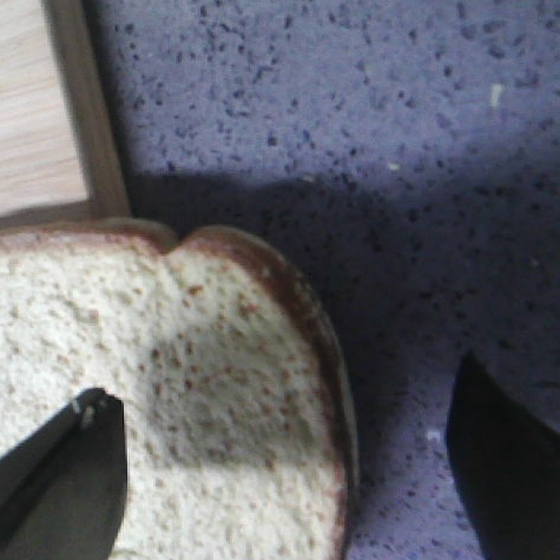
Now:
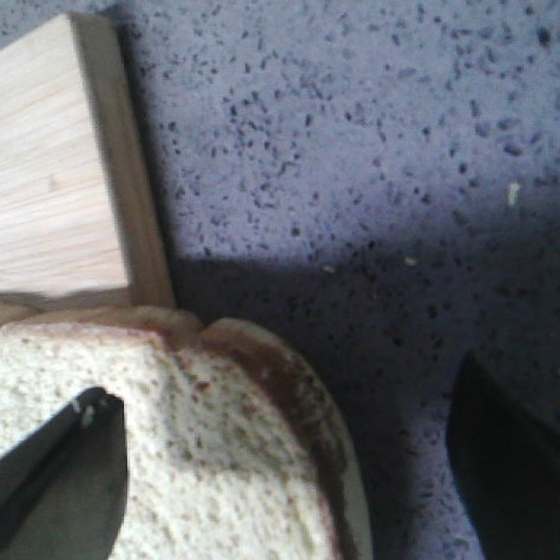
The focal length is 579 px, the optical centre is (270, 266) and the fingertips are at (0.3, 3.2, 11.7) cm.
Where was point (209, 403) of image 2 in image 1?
[201, 307]
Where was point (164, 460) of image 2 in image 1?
[147, 373]
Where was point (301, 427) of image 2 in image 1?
[304, 321]
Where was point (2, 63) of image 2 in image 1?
out of view
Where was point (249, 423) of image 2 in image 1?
[247, 324]
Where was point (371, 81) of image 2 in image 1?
out of view
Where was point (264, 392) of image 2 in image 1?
[265, 289]
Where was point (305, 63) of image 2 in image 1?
out of view
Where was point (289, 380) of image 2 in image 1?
[287, 278]
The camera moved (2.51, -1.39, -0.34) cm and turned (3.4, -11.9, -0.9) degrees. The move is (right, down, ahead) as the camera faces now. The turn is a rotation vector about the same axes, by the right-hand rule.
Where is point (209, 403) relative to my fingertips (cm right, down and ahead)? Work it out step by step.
In image 1: (201, 307)
Lens distortion: small
Corrected for the turn = (201, 307) rotated by (-3.4, 11.9, 0.9) degrees = (321, 342)
Disparity in x = 321 - 209 = 112 px
Pixels from centre = 321 - 270 = 51 px
Depth = (focal length * move right - pixels from centre * move ahead) / disparity = (579 * 2.51 - 51 * (-0.34)) / 112 = (1453.29 - (-17.34)) / 112 = 1470.63 / 112 = 13.1 cm
Right of the camera = (x - centre x) * depth / focal length = (209 - 270) * 13.1 / 579 = -1.4 cm
Down from the camera = (y - centre y) * depth / focal length = (403 - 266) * 13.1 / 579 = 3.1 cm
From the fingertips = (right, down, depth) - fingertips = (-1.4, 3.1, 13.1) - (0.3, 3.2, 11.7) = (-1.7, -0.1, 1.4) cm
Between the fingers? maybe
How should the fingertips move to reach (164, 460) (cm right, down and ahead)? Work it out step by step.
In image 1: (147, 373)
Lens distortion: small
Corrected for the turn = (147, 373) rotated by (-3.4, 11.9, 0.9) degrees = (266, 405)
Disparity in x = 266 - 164 = 102 px
Pixels from centre = 266 - 270 = -4 px
Depth = (focal length * move right - pixels from centre * move ahead) / disparity = (579 * 2.51 - (-4) * (-0.34)) / 102 = (1453.29 - 1.36) / 102 = 1451.93 / 102 = 14.2 cm
Right of the camera = (x - centre x) * depth / focal length = (164 - 270) * 14.2 / 579 = -2.6 cm
Down from the camera = (y - centre y) * depth / focal length = (460 - 266) * 14.2 / 579 = 4.8 cm
From the fingertips = (right, down, depth) - fingertips = (-2.6, 4.8, 14.2) - (0.3, 3.2, 11.7) = (-2.9, 1.6, 2.5) cm
Between the fingers? no
